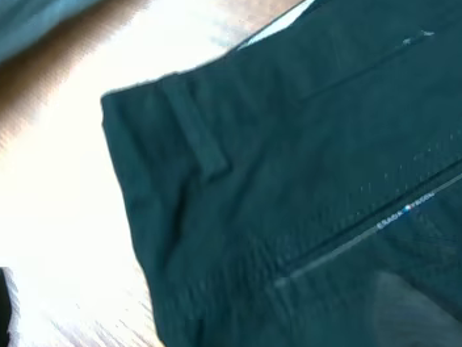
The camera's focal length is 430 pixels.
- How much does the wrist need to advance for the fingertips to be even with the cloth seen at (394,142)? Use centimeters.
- 8.8 cm
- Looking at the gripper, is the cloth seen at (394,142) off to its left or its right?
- right
